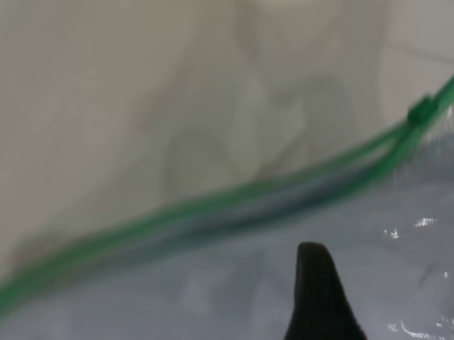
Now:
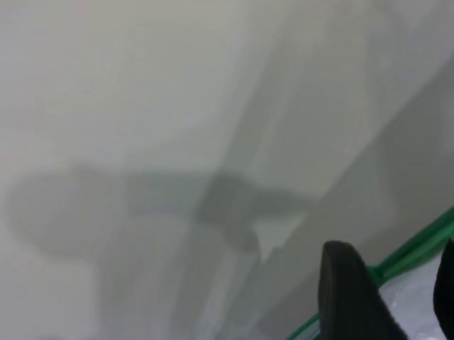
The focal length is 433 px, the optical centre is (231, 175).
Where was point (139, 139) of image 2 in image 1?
out of view
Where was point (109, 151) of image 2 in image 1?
out of view
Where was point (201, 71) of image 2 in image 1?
[34, 230]
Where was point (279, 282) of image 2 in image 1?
out of view
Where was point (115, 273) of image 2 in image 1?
out of view
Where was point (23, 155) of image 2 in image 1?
out of view
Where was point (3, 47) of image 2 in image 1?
out of view
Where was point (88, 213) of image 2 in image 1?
out of view
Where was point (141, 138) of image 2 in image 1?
out of view
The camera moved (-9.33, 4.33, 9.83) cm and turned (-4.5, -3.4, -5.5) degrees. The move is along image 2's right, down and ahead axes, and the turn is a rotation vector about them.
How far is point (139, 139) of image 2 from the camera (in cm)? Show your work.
Match in image 1: out of view, so can't triangulate
Depth by eye ≈ 16.9 cm
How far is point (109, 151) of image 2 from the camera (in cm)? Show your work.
Match in image 1: out of view, so can't triangulate
Depth by eye ≈ 16.7 cm
